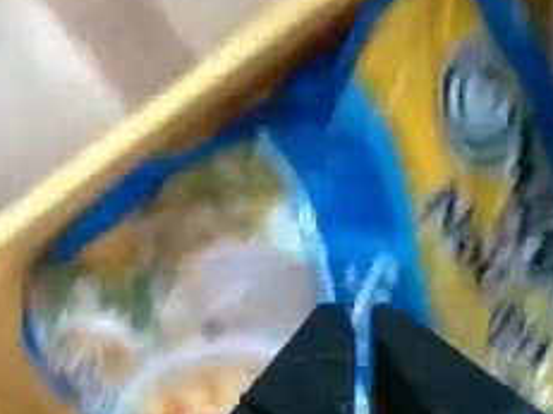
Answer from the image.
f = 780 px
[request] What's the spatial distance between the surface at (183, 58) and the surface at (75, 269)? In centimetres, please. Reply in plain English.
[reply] The real-world distance between the surface at (183, 58) and the surface at (75, 269) is approximately 5.3 centimetres.
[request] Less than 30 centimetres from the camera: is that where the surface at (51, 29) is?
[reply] yes
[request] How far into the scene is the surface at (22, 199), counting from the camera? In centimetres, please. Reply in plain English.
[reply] Seen from the camera, the surface at (22, 199) lies at a depth of 16.5 centimetres.
